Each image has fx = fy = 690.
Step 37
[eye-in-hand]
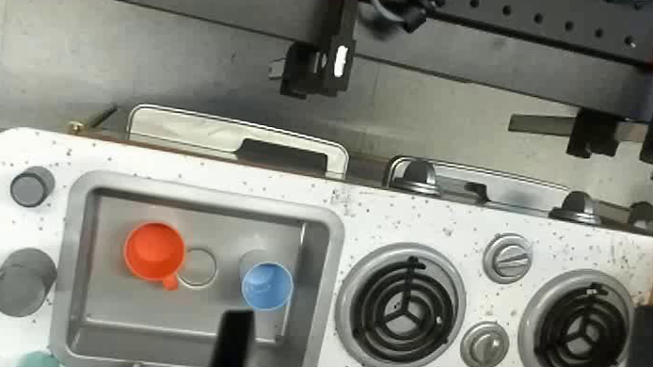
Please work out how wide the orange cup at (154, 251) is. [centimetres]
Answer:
Roughly 5.6 centimeters
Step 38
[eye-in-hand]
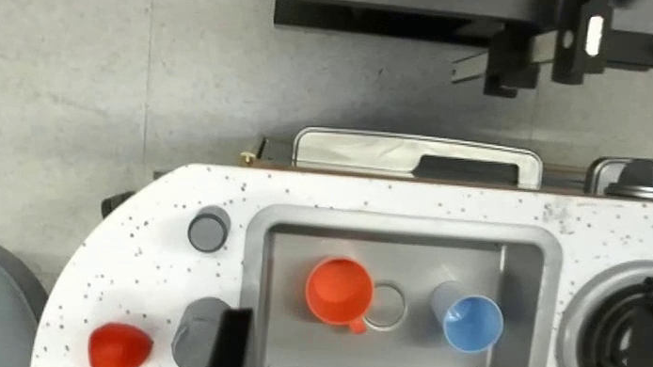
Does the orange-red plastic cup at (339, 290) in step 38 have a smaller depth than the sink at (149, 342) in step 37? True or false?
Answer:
True
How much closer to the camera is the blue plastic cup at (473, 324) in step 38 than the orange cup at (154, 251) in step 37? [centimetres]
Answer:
9.0 centimeters
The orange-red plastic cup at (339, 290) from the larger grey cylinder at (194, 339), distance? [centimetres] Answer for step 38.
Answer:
Roughly 13.5 centimeters
